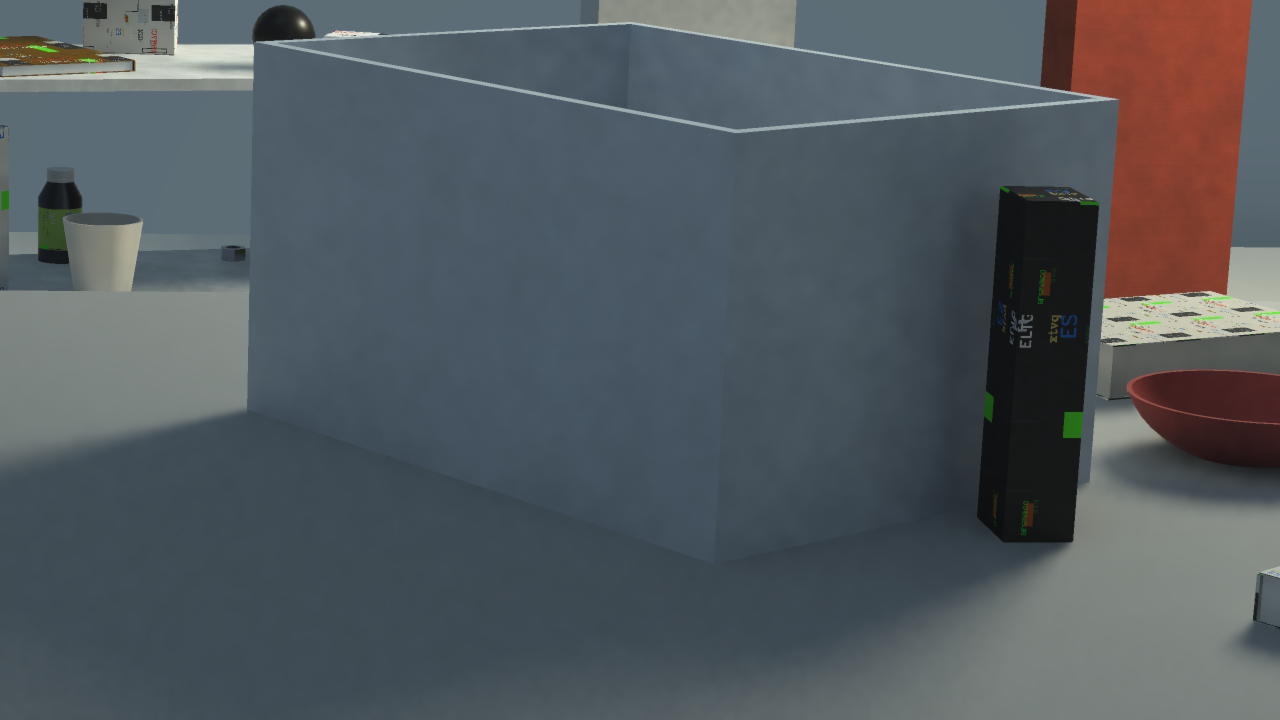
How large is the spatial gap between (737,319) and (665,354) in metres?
0.050

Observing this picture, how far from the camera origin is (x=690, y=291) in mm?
1564

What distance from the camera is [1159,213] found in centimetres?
441.2

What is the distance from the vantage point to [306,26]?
3.272 meters

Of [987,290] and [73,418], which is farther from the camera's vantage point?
[73,418]

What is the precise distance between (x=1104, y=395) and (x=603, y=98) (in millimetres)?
374

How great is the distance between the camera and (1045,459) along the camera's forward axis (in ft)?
5.354

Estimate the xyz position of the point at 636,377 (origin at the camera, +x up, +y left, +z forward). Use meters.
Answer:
(-0.009, 0.002, 1.601)

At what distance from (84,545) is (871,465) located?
0.412m

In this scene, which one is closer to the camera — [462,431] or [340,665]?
[340,665]

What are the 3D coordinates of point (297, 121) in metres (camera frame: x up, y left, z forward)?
(0.137, 0.197, 1.789)

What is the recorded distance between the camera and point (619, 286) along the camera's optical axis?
1602mm

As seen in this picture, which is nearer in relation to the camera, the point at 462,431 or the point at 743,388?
the point at 743,388

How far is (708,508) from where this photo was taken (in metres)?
1.572

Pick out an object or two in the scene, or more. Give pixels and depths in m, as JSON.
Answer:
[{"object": "box", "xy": [1037, 363], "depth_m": 1.620}]

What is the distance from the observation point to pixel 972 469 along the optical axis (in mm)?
1701

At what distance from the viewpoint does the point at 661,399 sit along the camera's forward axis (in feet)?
5.212

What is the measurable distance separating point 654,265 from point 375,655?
11.21 inches
